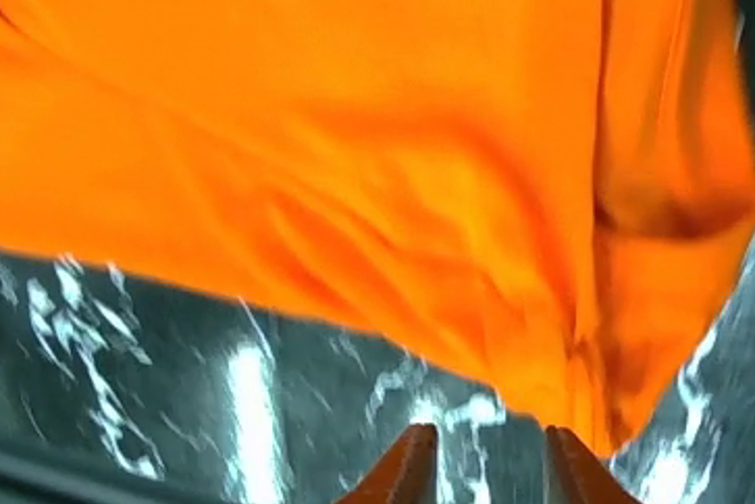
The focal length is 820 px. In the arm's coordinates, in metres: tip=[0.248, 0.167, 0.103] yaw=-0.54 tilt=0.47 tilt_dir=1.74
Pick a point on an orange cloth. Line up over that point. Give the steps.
Orange cloth: pixel (389, 80)
Where the gripper would land: (577, 278)
Offset right in the picture: about -0.054 m
Offset up in the picture: about 0.043 m
Picture right, in the arm's axes = (cos(yaw), sin(yaw)) = (cos(-0.54), sin(-0.54)) = (0.858, -0.514)
Picture up, in the arm's axes = (-sin(yaw), cos(yaw)) = (0.514, 0.858)
Move = offset right * picture right + offset up * picture up = -0.054 * (0.858, -0.514) + 0.043 * (0.514, 0.858) = (-0.024, 0.065) m
Target = tip + move = (0.248, 0.167) + (-0.024, 0.065) = (0.224, 0.232) m
Distance to move = sqrt((-0.024)^2 + 0.065^2) = 0.069 m
Already lined up (within 0.02 m)? 0.069 >= 0.02, so no
